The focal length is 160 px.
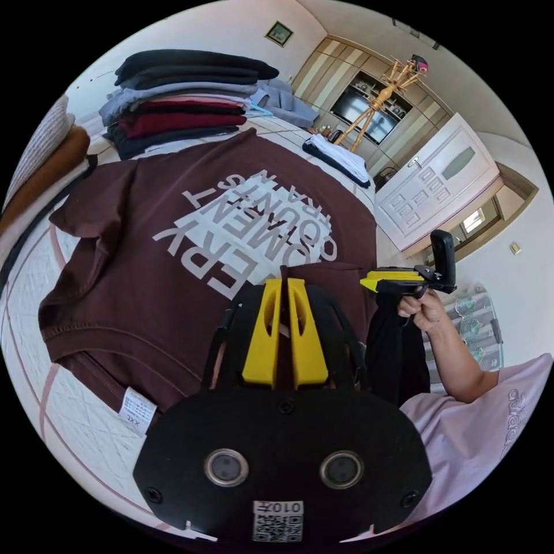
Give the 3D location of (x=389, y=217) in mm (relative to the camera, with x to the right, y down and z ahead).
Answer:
(1520, -902, 1803)

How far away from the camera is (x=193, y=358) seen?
11.4 cm

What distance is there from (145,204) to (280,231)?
0.608 ft

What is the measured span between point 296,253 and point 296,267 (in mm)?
24

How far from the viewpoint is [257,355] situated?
0.070 metres

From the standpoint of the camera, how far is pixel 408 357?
0.299 metres

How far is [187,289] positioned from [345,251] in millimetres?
248

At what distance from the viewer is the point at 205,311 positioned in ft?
0.445

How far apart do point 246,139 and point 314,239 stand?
1.220 ft

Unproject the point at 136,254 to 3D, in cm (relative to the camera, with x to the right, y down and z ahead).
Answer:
(-14.5, -2.9, 12.3)

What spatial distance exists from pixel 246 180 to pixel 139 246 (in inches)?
7.75

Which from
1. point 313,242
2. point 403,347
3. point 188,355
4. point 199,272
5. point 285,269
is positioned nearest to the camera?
point 188,355

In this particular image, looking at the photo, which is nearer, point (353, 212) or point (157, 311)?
point (157, 311)

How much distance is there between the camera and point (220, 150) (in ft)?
0.838

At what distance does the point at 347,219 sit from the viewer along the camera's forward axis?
32.6cm

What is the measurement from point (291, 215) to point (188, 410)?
10.06 inches

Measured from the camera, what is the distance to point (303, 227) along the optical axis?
0.239 meters

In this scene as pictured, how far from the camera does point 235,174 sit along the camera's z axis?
237 millimetres

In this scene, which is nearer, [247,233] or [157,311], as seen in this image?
[157,311]

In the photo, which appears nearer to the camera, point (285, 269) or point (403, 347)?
point (285, 269)

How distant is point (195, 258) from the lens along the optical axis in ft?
0.495

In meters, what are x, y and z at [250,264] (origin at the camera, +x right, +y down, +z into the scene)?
(-0.031, -0.021, 0.175)

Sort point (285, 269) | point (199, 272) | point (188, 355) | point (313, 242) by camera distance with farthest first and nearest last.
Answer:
point (313, 242)
point (285, 269)
point (199, 272)
point (188, 355)
